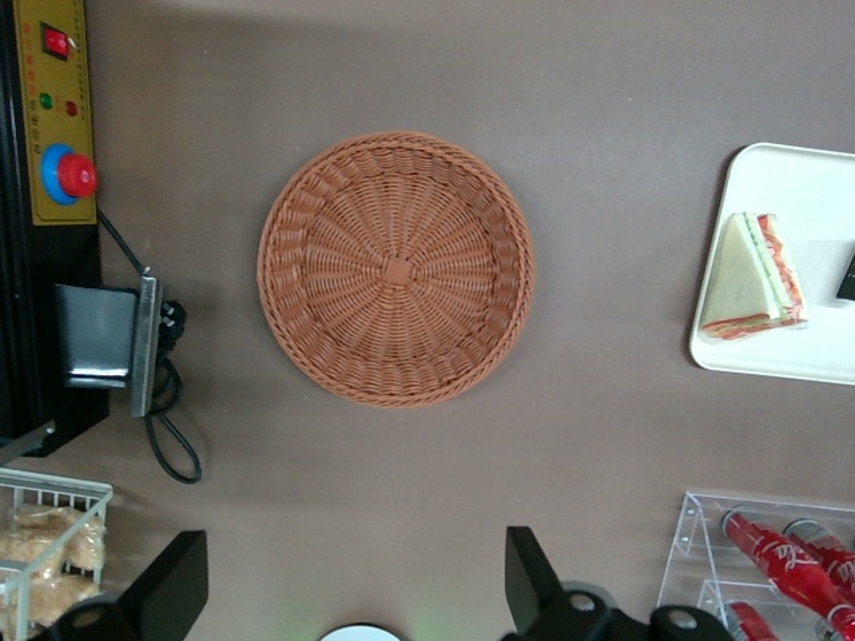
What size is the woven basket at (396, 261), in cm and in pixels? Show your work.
Actual size ≈ 29.3 cm
Opposite edges: (258, 269), (533, 269)
Size in pixels = 533 − 258 = 275 px
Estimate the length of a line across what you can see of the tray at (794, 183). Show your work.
Actual size ≈ 26.9 cm
Opposite edges: (770, 376), (795, 147)
Size in pixels = √((795 − 770)² + (376 − 147)²) = 230 px
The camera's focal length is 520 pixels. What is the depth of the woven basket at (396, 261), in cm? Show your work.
Depth = focal length × actual size ÷ size in pixels = 520 × 29.3 ÷ 275 = 55.4 cm
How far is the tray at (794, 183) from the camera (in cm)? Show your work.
Depth = focal length × actual size ÷ size in pixels = 520 × 26.9 ÷ 230 = 60.8 cm
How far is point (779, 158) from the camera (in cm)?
58.3
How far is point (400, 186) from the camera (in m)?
0.569
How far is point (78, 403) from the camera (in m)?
0.569
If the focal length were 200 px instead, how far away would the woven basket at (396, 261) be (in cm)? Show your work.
Depth = focal length × actual size ÷ size in pixels = 200 × 29.3 ÷ 275 = 21.3 cm
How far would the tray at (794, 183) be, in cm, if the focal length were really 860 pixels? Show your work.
Depth = focal length × actual size ÷ size in pixels = 860 × 26.9 ÷ 230 = 100.6 cm
